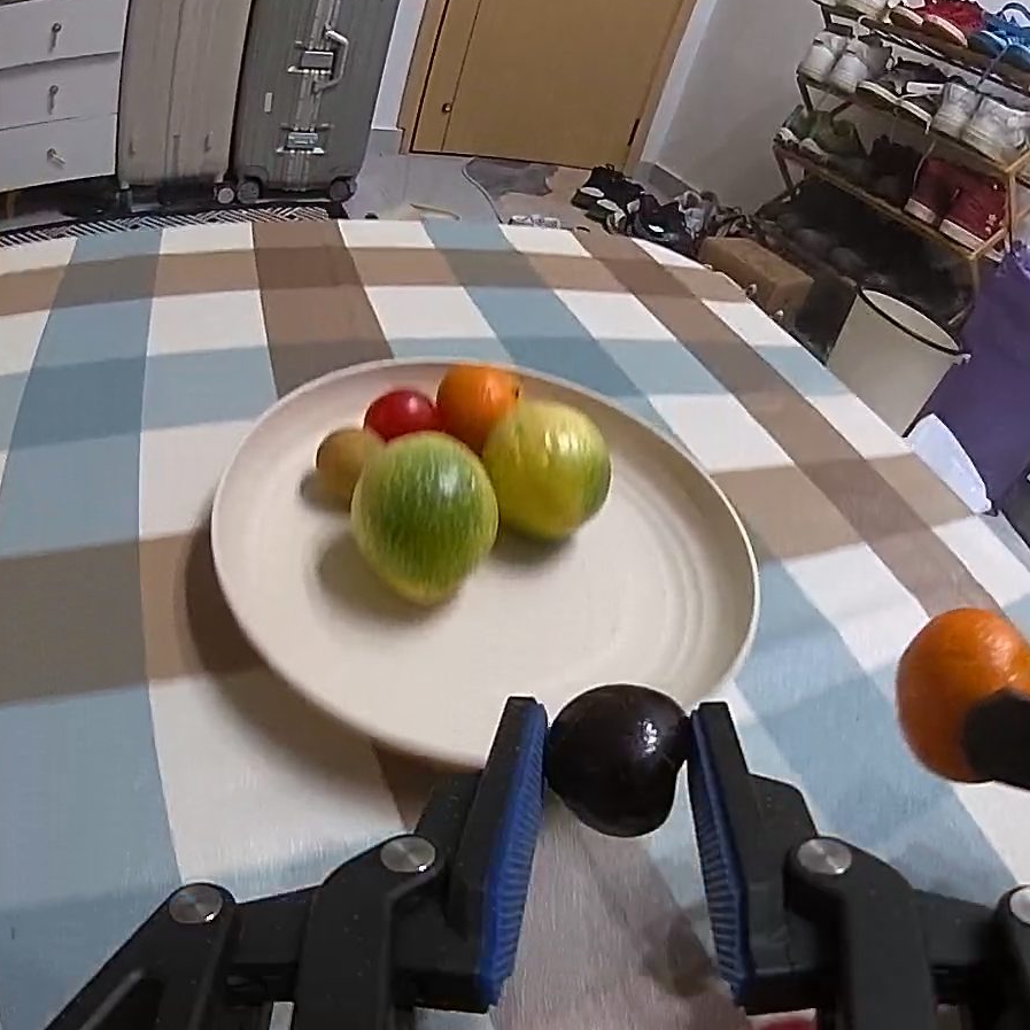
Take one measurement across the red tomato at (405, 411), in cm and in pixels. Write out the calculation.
Actual size ~ 2.8 cm
Endpoints: (364, 421), (434, 405)
Apparent size = sqrt((434 - 364)**2 + (421 - 405)**2) = 72 px
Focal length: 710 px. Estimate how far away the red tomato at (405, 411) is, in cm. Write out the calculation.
Depth = focal length * actual size / apparent size = 710 * 2.8 / 72 = 27.6 cm
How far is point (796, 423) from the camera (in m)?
0.427
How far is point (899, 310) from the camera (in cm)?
131.2
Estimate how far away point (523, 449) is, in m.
0.246
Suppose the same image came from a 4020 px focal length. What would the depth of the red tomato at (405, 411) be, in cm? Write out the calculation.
Depth = focal length * actual size / apparent size = 4020 * 2.8 / 72 = 156.3 cm
